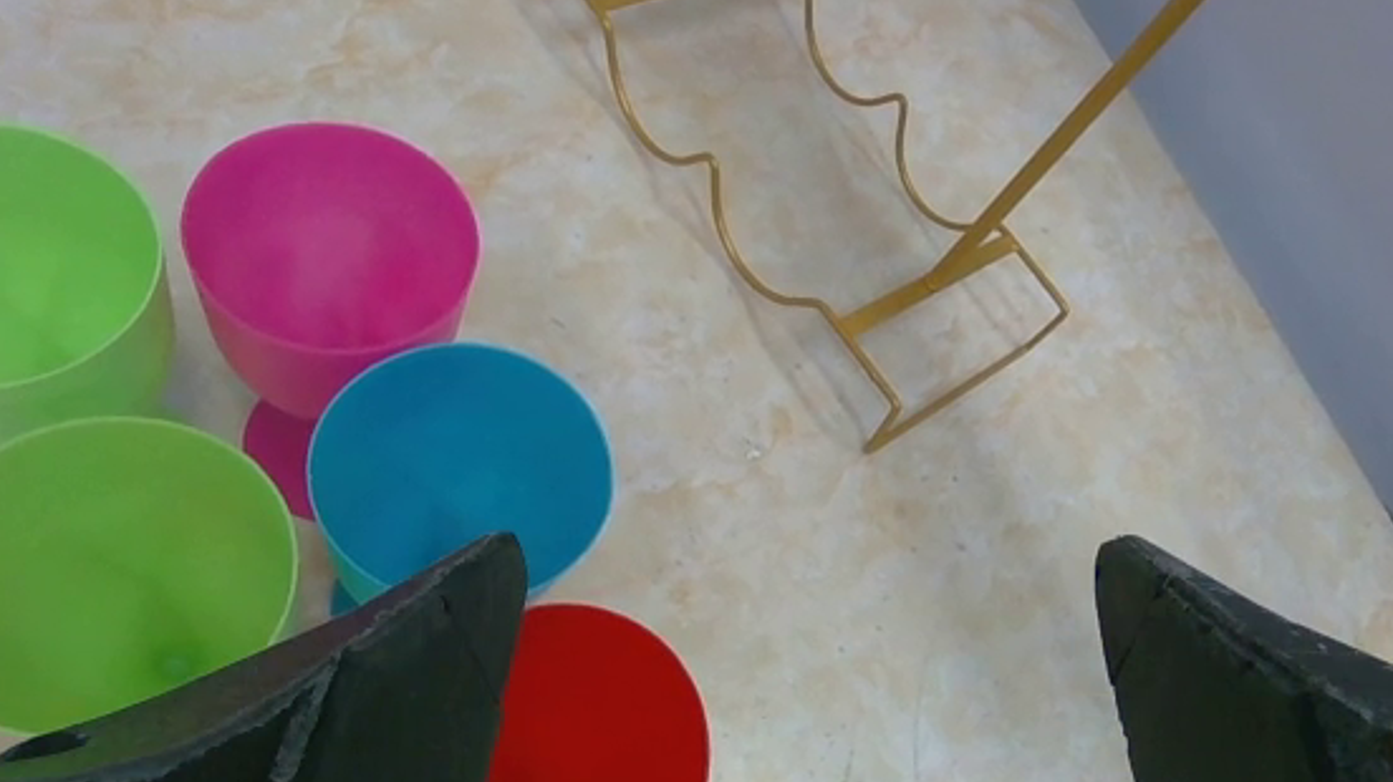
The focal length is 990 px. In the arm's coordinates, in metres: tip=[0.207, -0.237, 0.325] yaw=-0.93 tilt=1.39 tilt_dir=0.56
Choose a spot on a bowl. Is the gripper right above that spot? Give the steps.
Bowl: at (76, 293)
Spot straight below the gripper: (599, 754)
Error right in the image ≈ -0.184 m
Error up in the image ≈ 0.145 m
Image right, in the arm's axes = (cos(yaw), sin(yaw)) = (cos(-0.93), sin(-0.93)) = (0.598, -0.802)
Image up, in the arm's axes = (-sin(yaw), cos(yaw)) = (0.802, 0.598)
Move = error right · image right + error up · image up = -0.184 · (0.598, -0.802) + 0.145 · (0.802, 0.598) = (0.006, 0.234) m
Target = tip + move = (0.207, -0.237) + (0.006, 0.234) = (0.213, -0.003) m
Length of the move = √(0.006² + 0.234²) = 0.234 m
Lined up (within 0.02 m)? 0.234 ≥ 0.02, so no
